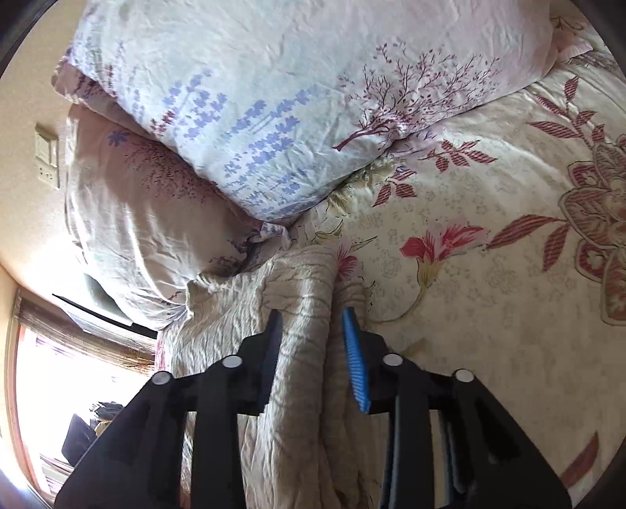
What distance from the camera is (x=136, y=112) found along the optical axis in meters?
0.15

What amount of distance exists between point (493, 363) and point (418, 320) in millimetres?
53

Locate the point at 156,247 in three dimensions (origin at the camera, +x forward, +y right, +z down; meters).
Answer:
(0.250, -0.190, -0.009)

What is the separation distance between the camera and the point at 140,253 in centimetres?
25.2

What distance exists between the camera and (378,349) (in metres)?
0.09

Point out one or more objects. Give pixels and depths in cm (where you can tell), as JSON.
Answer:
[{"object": "sweater", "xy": [218, 340], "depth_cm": 19.2}, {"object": "wall switch", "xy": [47, 156]}, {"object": "bright window", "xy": [58, 371]}]

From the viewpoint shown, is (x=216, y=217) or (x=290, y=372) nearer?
(x=290, y=372)

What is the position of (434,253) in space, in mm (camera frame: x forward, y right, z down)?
(135, 75, 0)

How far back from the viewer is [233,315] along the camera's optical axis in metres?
0.20

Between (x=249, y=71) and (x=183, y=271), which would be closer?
(x=249, y=71)

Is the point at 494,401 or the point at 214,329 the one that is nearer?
the point at 494,401

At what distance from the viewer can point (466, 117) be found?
0.14 meters

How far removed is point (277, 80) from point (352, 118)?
0.183 feet

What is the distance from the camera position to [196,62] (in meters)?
0.10

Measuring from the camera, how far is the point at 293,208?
9.23 inches

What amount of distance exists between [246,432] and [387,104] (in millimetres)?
233

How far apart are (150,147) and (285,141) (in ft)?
0.57

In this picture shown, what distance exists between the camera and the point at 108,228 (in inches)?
8.90
